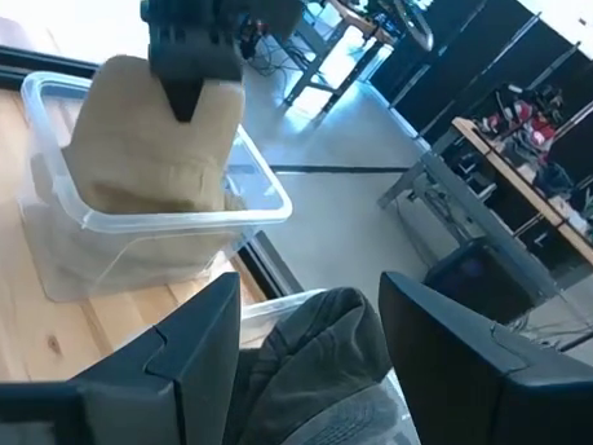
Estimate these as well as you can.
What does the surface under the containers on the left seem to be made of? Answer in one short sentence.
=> It seems to be made of light-coloured wood.
In the actual world, the surface at x=182, y=89 is how far from the surface at x=339, y=401? (Unit: millimeters) Roughly is fine. Return JSON.
=> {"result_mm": 264}
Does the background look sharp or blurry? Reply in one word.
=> Blurry
In three-dimensional space, how far apart are the surface at x=85, y=104 and the spot at pixel x=313, y=361? (Unit: millimeters) Roughly is fine. Return JSON.
=> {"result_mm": 288}
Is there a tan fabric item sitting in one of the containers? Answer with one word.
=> Yes
